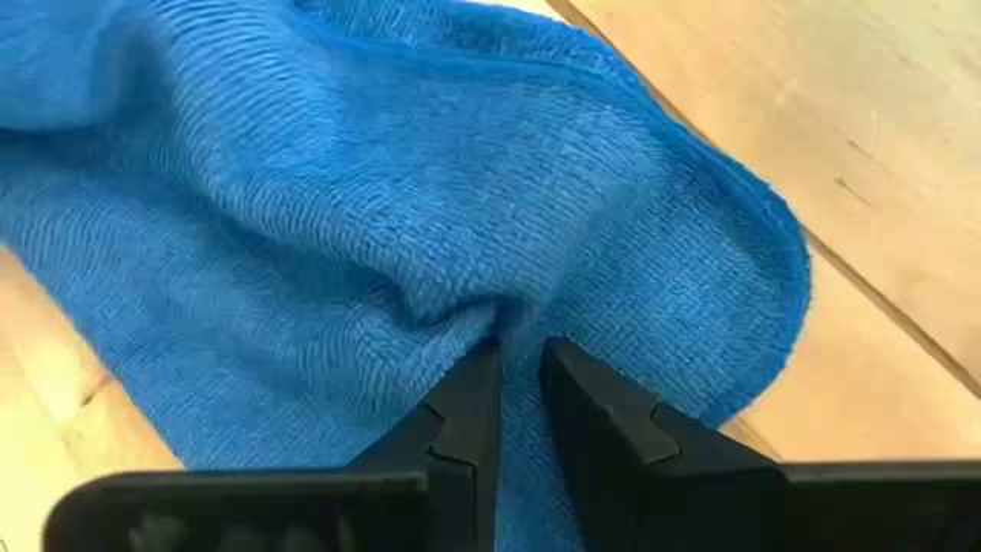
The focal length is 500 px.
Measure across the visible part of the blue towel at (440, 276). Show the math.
Real span: about 18.3 cm
Opposite edges: (36, 276), (808, 276)
Span in the image = 808 - 36 = 772 px
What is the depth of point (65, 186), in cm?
12.9
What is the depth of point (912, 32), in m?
0.095
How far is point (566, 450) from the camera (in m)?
0.096
